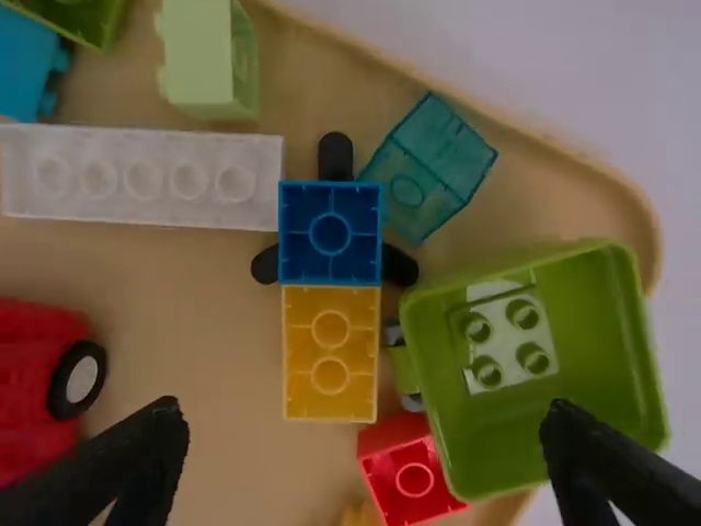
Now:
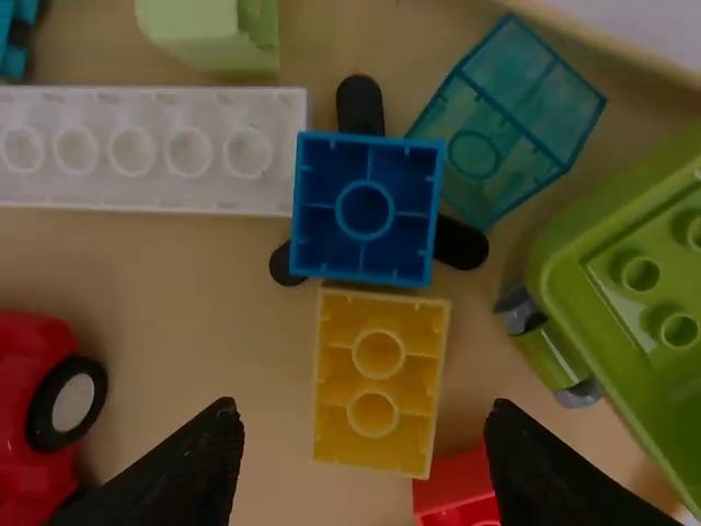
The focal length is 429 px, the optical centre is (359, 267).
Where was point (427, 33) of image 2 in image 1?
[372, 98]
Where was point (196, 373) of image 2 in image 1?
[185, 357]
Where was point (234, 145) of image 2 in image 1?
[225, 176]
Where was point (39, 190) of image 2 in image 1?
[64, 206]
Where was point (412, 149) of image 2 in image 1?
[361, 188]
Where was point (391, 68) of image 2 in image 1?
[345, 122]
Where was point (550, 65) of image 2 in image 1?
[458, 129]
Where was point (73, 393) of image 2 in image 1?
[82, 372]
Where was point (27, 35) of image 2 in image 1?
[58, 81]
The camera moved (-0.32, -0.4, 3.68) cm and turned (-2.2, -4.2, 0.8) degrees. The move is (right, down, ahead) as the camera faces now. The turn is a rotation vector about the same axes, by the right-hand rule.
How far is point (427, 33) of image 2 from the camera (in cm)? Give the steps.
Match in image 1: (372, 98)
Lens distortion: small
Without the rotation = (372, 98) rotated by (2.2, 4.2, -0.8) degrees = (402, 77)
Shift in y = 77 - 33 = 44 px
Pixels from centre = 77 - 267 = -190 px
Depth = (focal length · move down - pixels from centre · move ahead) / shift = (429 · (-0.4) - (-190) · 3.68) / 44 = (-171.6 - (-699.2)) / 44 = 527.6 / 44 = 12.0 cm
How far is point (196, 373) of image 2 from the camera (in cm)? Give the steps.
Match in image 1: (185, 357)
Lens distortion: small
Without the rotation = (185, 357) rotated by (2.2, 4.2, -0.8) degrees = (223, 340)
Shift in y = 340 - 373 = -33 px
Pixels from centre = 340 - 267 = 73 px
Depth = (focal length · move down - pixels from centre · move ahead) / shift = (429 · (-0.4) - 73 · 3.68) / (-33) = (-171.6 - 268.64) / (-33) = -440.24 / (-33) = 13.3 cm
